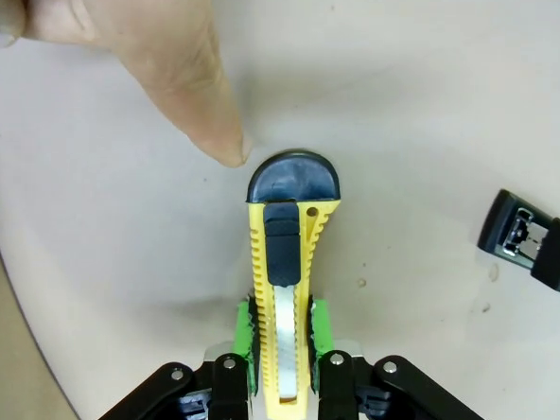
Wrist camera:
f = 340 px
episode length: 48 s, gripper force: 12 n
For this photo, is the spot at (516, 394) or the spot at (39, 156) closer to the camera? spot at (39, 156)
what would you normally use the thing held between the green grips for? cutting things like cardboard or paper
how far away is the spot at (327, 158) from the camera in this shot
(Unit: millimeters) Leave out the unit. 141
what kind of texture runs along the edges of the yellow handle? small ridges or notches
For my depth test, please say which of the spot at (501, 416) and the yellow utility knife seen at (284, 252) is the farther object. spot at (501, 416)
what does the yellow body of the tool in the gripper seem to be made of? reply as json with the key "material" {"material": "plastic"}
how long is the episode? 48 s
